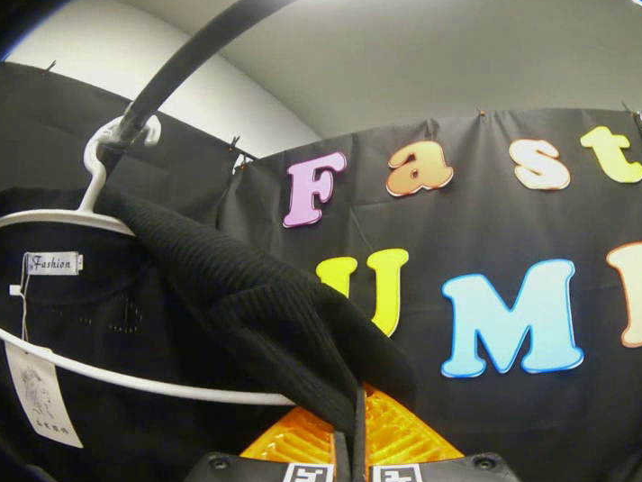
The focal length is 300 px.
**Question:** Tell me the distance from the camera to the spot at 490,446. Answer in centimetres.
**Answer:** 39.9

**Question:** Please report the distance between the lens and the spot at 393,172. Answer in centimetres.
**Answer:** 92.5

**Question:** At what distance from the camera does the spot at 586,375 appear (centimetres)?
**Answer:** 35.4

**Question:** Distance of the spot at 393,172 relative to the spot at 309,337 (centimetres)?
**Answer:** 90.1

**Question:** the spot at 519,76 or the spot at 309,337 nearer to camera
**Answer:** spot at 309,337

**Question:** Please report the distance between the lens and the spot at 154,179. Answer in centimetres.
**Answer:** 113.9

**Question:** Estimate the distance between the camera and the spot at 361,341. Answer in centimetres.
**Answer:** 13.1

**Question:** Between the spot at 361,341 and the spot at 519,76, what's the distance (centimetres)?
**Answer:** 278.3

